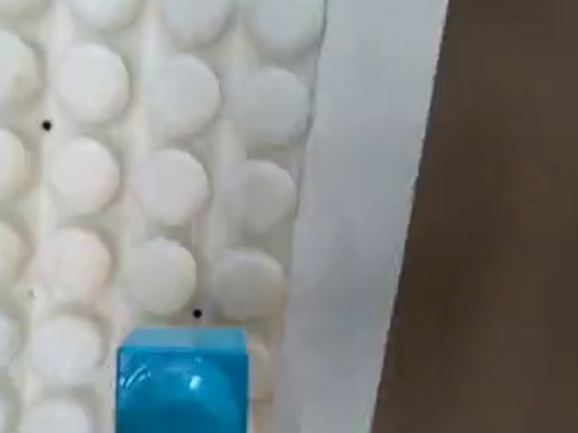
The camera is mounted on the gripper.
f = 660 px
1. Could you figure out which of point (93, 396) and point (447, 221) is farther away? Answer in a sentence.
Given point (93, 396) and point (447, 221), the farther one from the lens is point (447, 221).
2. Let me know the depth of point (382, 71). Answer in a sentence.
Along the camera's viewing axis, point (382, 71) is 260 millimetres out.
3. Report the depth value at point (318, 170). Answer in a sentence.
From where the picture was taken, point (318, 170) is about 259 millimetres away.
